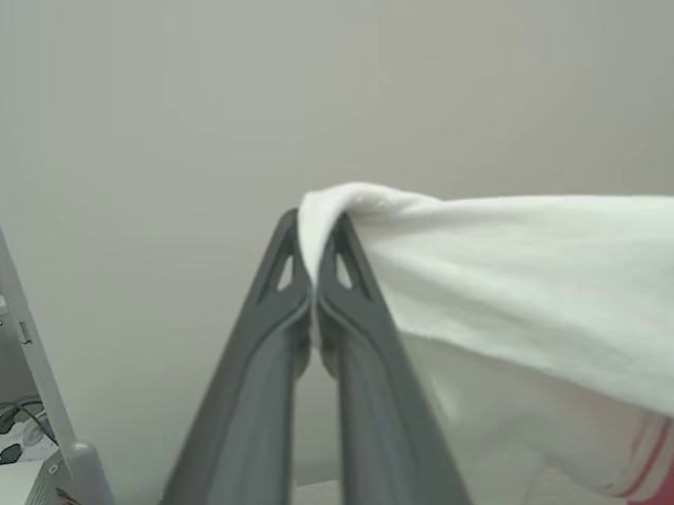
From this vantage point, how far off is the pale wall panel at (360, 19) (inches)? No need to be exact.
20 inches.

How far from the camera would you say point (634, 23) is (inches)? No need to be exact.
21 inches.

I'd like the distance from the camera to point (207, 223). Answer in inches. No need to be exact.
23 inches.

